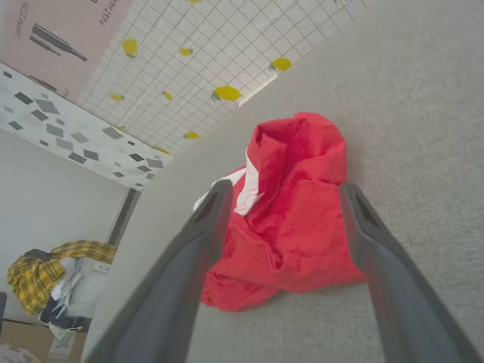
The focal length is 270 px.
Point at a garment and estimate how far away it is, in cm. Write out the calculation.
Location: (285, 247)
Opposite edges: (260, 124), (283, 289)
Span in pixels = √((283 − 260)² + (289 − 124)²) = 167 px
Physical span ≈ 12.0 cm
Depth = focal length × physical span / span in pixels = 270 × 12.0 / 167 = 19.4 cm
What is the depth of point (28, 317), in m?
1.43
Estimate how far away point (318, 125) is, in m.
0.21
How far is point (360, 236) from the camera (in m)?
0.08
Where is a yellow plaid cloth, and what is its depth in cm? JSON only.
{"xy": [34, 274], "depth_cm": 118.9}
